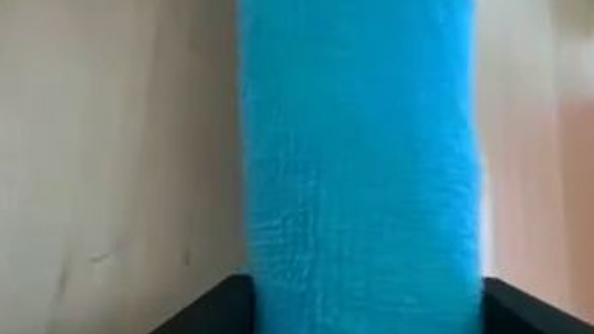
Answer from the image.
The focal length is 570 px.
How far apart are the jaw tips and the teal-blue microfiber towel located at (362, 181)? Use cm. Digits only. 2.6
